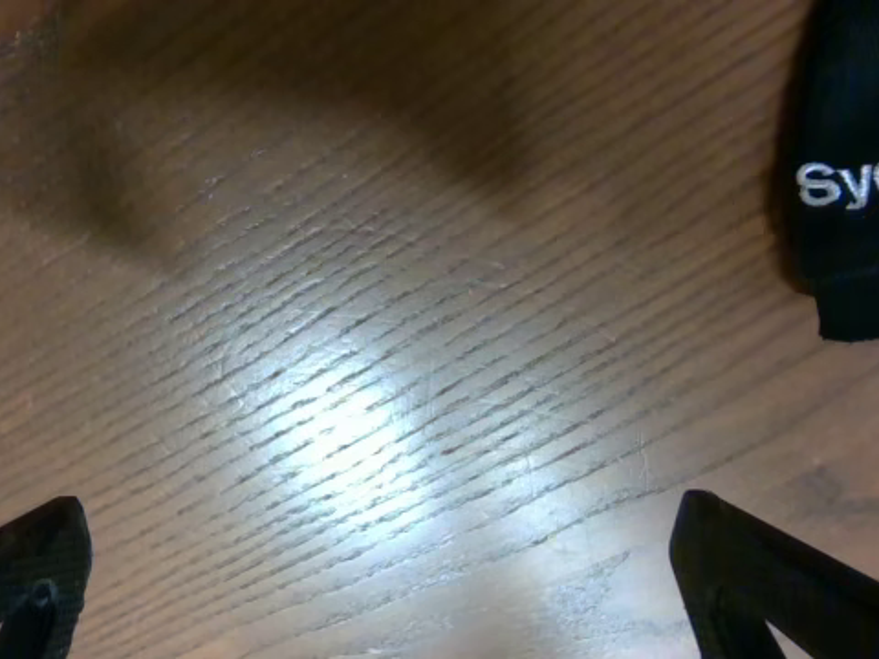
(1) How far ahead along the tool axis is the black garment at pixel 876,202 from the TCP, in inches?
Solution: Approximately 2.0 in.
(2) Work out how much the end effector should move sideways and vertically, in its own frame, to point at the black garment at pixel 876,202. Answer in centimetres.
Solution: It's 10.3 cm right and 4.4 cm up in the gripper's frame.
